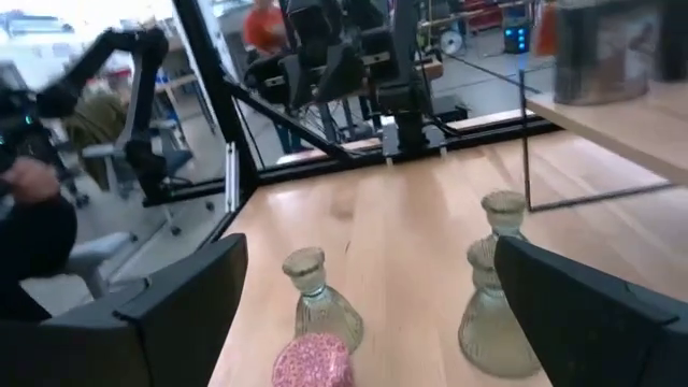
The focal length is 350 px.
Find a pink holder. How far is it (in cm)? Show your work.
Position in the image: (312, 363)
Endpoints: (276, 360), (348, 360)
Apparent span = 348 - 276 = 72 px
Real span ≈ 5.9 cm
Depth = focal length × real span / apparent span = 350 × 5.9 / 72 = 28.7 cm
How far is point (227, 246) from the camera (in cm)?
9.5
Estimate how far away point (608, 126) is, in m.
0.27
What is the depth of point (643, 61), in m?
0.30
